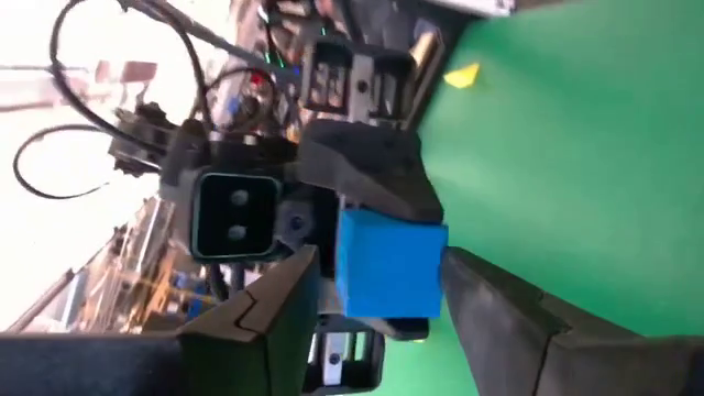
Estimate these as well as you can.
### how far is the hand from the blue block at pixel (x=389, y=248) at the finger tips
0.6cm

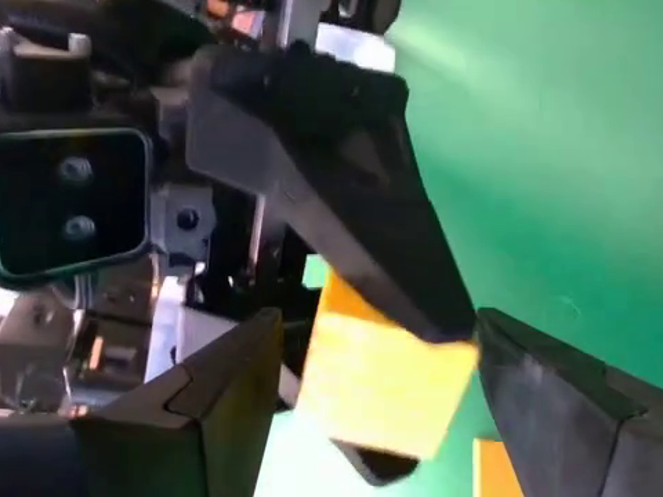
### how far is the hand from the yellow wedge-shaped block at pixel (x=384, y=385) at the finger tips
1.4cm

